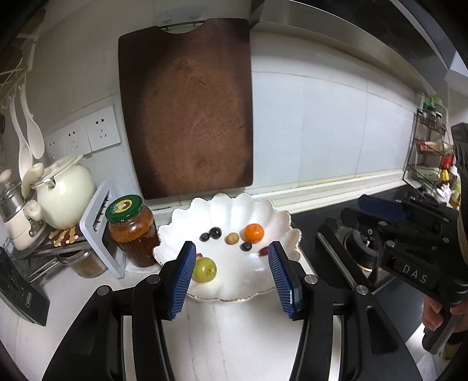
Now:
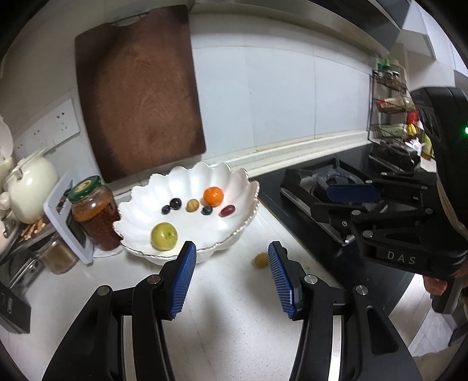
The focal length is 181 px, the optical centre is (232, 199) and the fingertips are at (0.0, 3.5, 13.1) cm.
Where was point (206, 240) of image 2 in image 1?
[243, 279]
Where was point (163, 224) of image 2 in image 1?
[204, 259]
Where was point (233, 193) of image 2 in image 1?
[274, 233]
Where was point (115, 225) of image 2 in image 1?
[154, 250]
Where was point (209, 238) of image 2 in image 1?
[246, 277]
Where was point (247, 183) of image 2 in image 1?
[289, 227]
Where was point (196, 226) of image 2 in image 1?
[234, 262]
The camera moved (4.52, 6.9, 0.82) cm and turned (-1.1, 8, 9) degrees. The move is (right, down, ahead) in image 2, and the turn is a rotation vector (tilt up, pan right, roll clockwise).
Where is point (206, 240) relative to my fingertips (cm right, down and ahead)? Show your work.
Same point in image 1: (243, 279)
Lens distortion: too large to triangulate
Depth by eye ≈ 31.5 cm
Right of the camera ≈ -4.7 cm
Down from the camera ≈ 7.4 cm
From the fingertips = (right, down, depth) - fingertips = (-4.7, 7.4, 31.5) - (0.0, 3.5, 13.1) = (-4.7, 3.9, 18.4) cm
Between the fingers? no
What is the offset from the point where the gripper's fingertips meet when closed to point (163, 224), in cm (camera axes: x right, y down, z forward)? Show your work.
Same point in image 1: (204, 259)
Lens distortion: too large to triangulate
Depth by eye ≈ 29.2 cm
Right of the camera ≈ -11.9 cm
Down from the camera ≈ 4.3 cm
From the fingertips = (right, down, depth) - fingertips = (-11.9, 4.3, 29.2) - (0.0, 3.5, 13.1) = (-11.9, 0.8, 16.1) cm
Between the fingers? no
